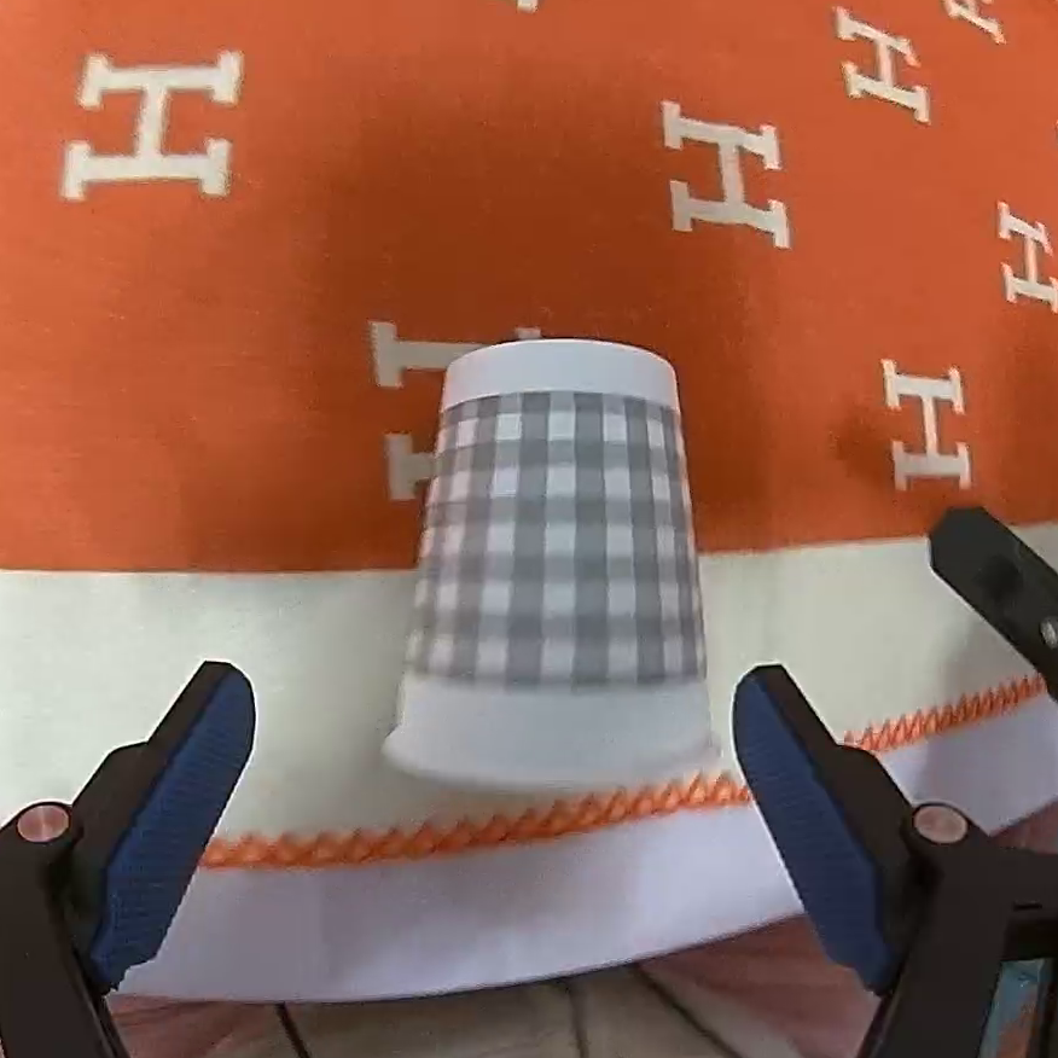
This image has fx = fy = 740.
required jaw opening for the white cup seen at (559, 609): 5.6cm
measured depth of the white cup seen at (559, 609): 13.2cm
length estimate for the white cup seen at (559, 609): 8.6cm
